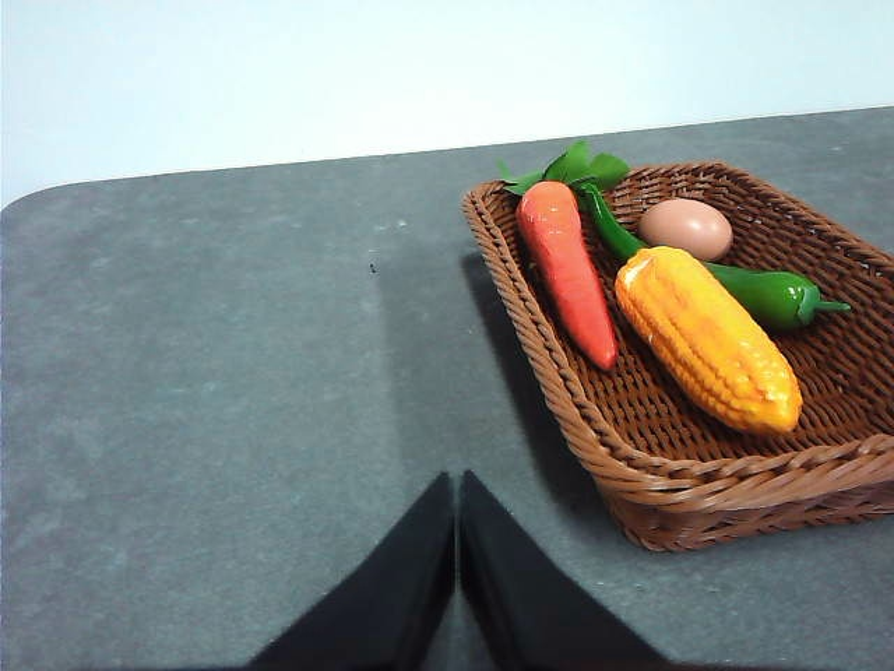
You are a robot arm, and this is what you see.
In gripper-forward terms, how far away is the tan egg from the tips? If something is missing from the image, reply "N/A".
298 mm
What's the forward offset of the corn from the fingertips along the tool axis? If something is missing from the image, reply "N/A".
163 mm
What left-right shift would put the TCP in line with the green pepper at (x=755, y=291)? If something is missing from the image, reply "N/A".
right: 159 mm
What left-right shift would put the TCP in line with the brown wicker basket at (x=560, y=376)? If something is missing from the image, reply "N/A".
right: 39 mm
